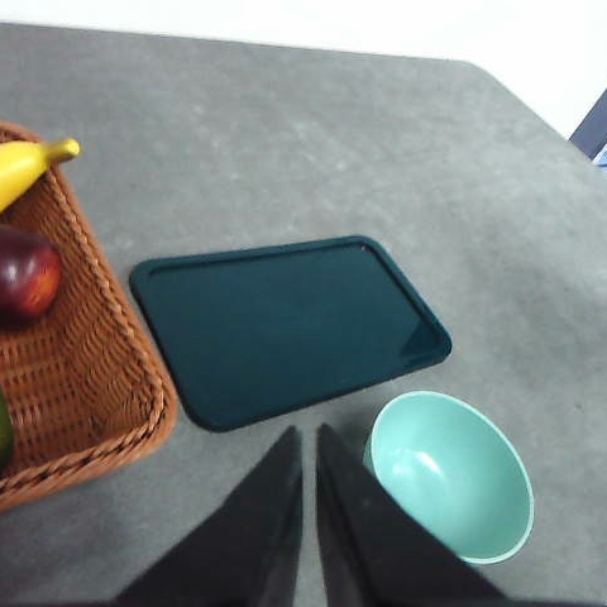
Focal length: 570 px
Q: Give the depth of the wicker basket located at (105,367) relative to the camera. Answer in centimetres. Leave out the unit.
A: 36.0
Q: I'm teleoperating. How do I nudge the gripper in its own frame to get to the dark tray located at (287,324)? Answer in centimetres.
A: left 2.1, down 11.7, forward 34.7
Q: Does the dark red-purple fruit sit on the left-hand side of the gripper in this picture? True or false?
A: True.
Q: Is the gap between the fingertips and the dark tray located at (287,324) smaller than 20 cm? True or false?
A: False.
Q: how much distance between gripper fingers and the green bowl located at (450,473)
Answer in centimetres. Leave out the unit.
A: 34.2
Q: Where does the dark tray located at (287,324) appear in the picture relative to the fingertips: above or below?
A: Above.
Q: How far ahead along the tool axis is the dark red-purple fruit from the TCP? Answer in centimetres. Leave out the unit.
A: 22.7
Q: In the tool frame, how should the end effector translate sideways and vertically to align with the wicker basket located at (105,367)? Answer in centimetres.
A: left 12.9, down 9.2
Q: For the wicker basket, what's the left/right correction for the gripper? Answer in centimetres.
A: left 12.9
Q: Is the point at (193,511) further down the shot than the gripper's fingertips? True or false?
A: True.
